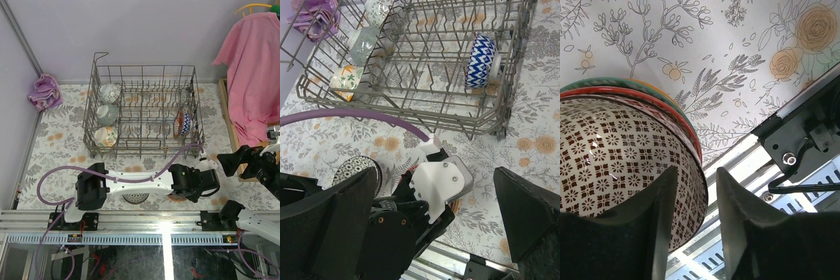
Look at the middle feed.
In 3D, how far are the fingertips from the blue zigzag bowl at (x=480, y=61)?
I'd put it at 33.7 centimeters.
